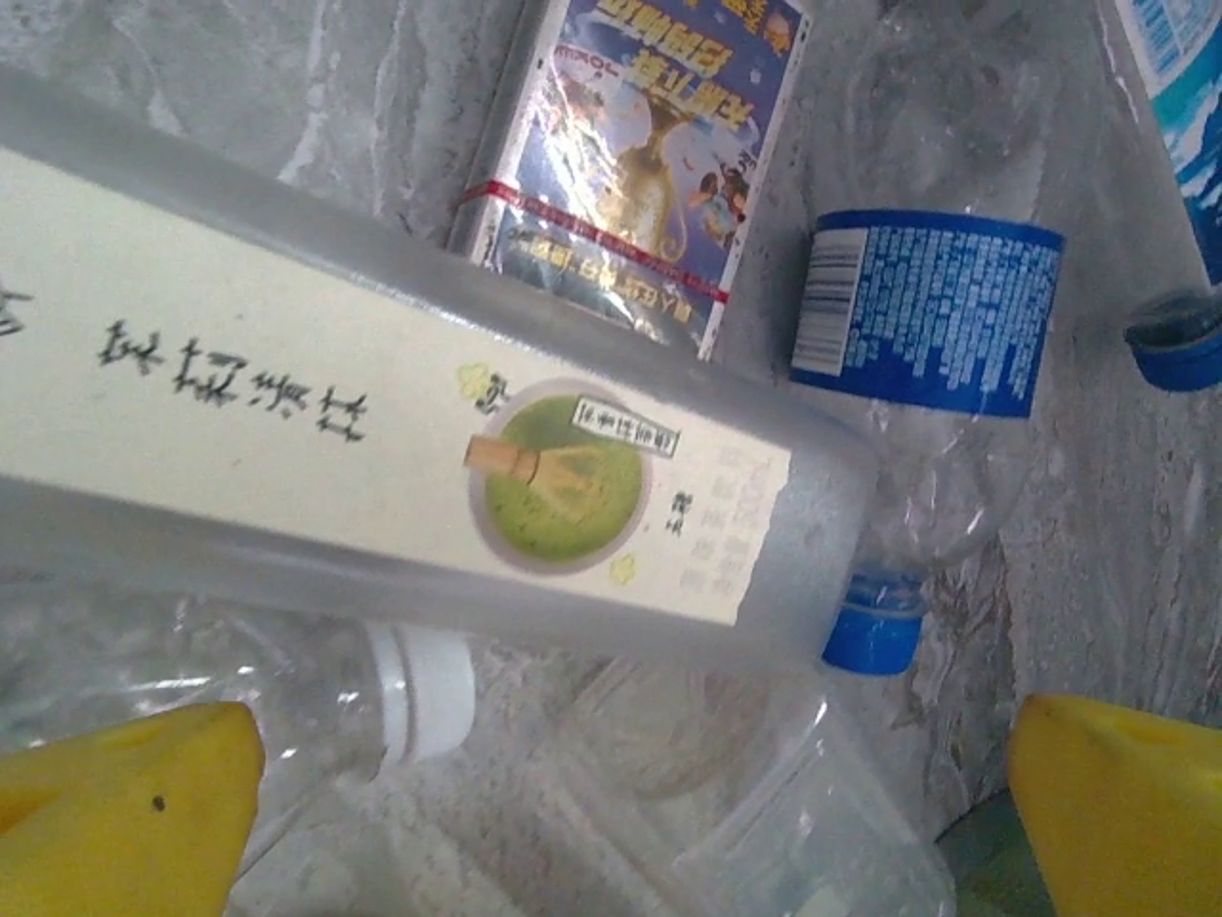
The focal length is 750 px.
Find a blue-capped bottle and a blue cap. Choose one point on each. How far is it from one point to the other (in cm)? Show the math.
Blue-capped bottle: at (951, 142), depth: about 22.2 cm
Blue cap: at (1173, 339), depth: about 23.8 cm
Offset across the image: about 9.7 cm
Depth offset = 23.8 - 22.2 = 1.6 cm
Distance = sqrt(offset across the image^2 + depth offset^2) = sqrt(9.7^2 + 1.6^2) = 9.8 cm
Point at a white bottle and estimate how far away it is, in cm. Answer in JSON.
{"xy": [350, 698], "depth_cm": 16.2}
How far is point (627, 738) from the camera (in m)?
0.200
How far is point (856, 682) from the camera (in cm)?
24.2
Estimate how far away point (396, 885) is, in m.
0.174
